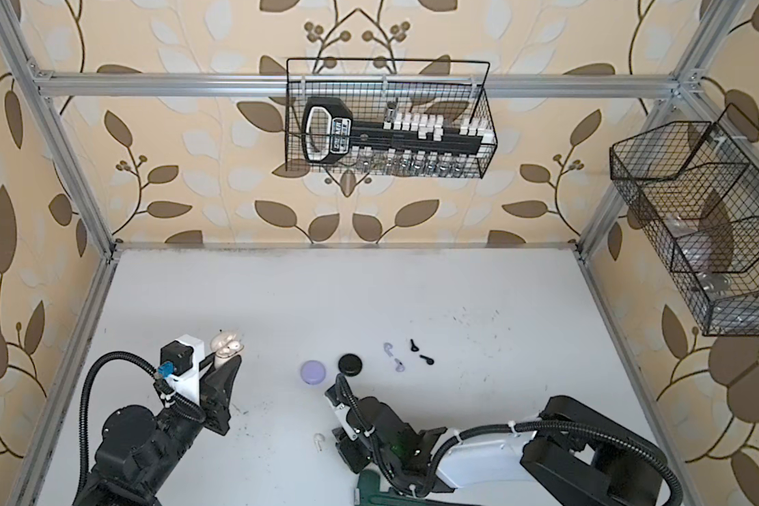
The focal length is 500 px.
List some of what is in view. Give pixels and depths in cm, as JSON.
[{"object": "purple round charging case", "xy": [311, 372], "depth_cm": 99.5}, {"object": "black socket set holder", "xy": [331, 132], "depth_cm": 85.1}]
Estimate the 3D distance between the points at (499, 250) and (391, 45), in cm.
57.1
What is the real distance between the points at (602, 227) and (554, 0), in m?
0.554
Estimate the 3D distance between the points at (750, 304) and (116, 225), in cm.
121.2
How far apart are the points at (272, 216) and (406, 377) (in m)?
0.490
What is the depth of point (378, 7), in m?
0.847
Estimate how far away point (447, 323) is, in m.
1.087
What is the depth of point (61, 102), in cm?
98.1
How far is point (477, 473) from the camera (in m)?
0.594
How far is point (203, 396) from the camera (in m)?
0.631
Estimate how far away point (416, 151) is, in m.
0.876
